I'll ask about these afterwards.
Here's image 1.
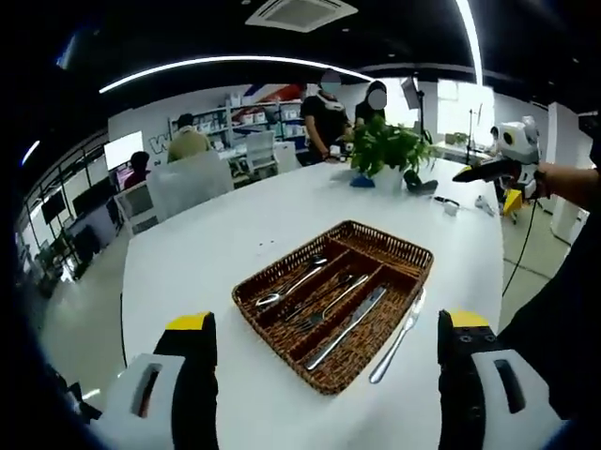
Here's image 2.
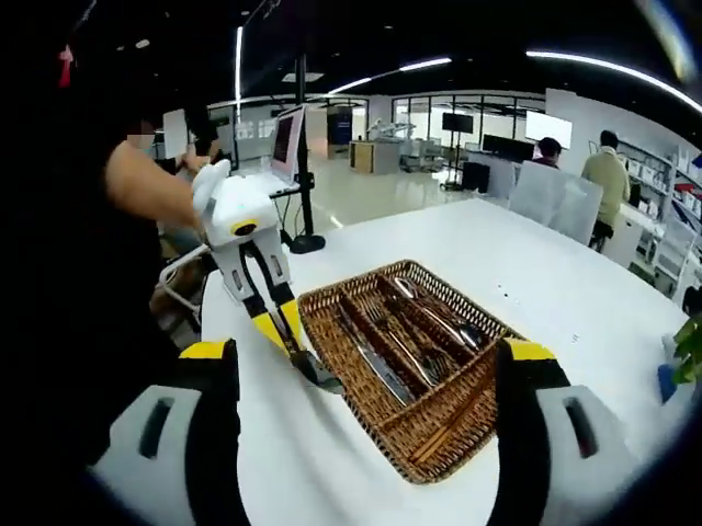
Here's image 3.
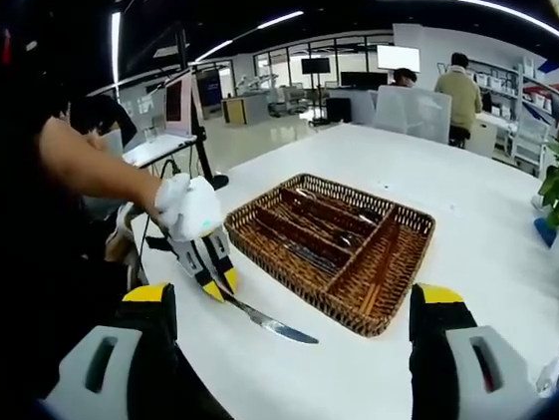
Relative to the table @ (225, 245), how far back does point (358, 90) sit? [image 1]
4.14 metres
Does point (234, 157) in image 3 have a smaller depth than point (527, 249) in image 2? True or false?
false
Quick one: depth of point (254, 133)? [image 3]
4.22 metres
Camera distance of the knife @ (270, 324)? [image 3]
0.28 metres
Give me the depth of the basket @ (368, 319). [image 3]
0.21 metres
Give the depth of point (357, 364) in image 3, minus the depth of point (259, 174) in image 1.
-2.77 metres
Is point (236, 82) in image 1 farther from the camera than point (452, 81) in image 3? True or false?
true
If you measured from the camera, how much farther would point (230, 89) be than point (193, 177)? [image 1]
3.09 metres
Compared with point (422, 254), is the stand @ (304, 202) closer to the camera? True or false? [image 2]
false
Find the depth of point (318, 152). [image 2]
5.98 metres
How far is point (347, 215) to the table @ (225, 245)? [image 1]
0.40 metres
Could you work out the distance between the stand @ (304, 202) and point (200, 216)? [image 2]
0.70 metres
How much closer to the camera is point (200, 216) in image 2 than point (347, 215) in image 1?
0.48 metres
